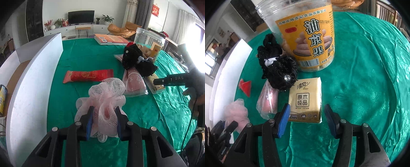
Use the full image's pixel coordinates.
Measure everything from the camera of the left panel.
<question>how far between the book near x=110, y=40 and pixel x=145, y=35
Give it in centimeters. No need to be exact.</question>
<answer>27</answer>
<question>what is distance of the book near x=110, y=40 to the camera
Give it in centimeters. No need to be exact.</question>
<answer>40</answer>
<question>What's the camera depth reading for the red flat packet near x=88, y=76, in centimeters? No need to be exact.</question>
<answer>18</answer>
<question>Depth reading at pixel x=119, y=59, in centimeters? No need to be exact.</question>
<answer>27</answer>
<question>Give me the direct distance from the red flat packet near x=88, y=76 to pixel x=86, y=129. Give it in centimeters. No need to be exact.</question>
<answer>13</answer>
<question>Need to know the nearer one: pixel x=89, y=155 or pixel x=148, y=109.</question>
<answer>pixel x=89, y=155</answer>
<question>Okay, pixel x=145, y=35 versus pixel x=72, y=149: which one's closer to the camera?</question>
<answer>pixel x=72, y=149</answer>
